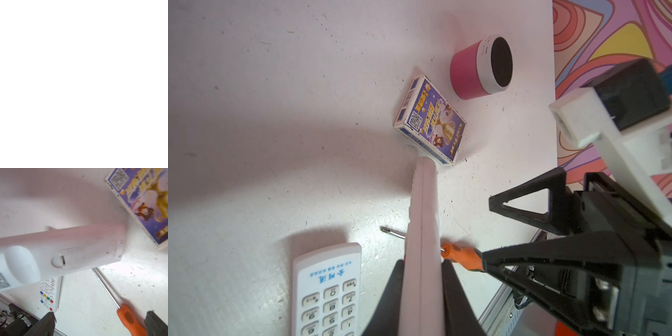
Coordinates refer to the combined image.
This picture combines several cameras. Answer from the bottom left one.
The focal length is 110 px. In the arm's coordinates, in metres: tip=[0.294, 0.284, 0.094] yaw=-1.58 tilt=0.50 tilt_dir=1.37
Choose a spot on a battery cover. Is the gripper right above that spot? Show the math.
Battery cover: at (88, 255)
Going straight down, the gripper lands at: (125, 272)
Gap right in the image ≈ -0.028 m
Gap up in the image ≈ 0.038 m
Image right, in the arm's axes = (cos(yaw), sin(yaw)) = (cos(-1.58), sin(-1.58)) = (-0.009, -1.000)
Image up, in the arm's axes = (-sin(yaw), cos(yaw)) = (1.000, -0.009)
Move = gap right × image right + gap up × image up = -0.028 × (-0.009, -1.000) + 0.038 × (1.000, -0.009) = (0.038, 0.028) m
New position = tip + move = (0.294, 0.284) + (0.038, 0.028) = (0.332, 0.312) m
Distance to move = √(0.038² + 0.028²) = 0.047 m
Lined up (within 0.02 m)? 0.047 ≥ 0.02, so no
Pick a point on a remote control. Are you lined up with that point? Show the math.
Remote control: at (68, 251)
Going straight down, the gripper lands at: (125, 272)
Gap right in the image ≈ -0.041 m
Gap up in the image ≈ 0.045 m
Image right, in the arm's axes = (cos(yaw), sin(yaw)) = (cos(-1.58), sin(-1.58)) = (-0.009, -1.000)
Image up, in the arm's axes = (-sin(yaw), cos(yaw)) = (1.000, -0.009)
Move = gap right × image right + gap up × image up = -0.041 × (-0.009, -1.000) + 0.045 × (1.000, -0.009) = (0.045, 0.041) m
New position = tip + move = (0.294, 0.284) + (0.045, 0.041) = (0.339, 0.325) m
Distance to move = √(0.045² + 0.041²) = 0.061 m
Lined up (within 0.02 m)? 0.061 ≥ 0.02, so no
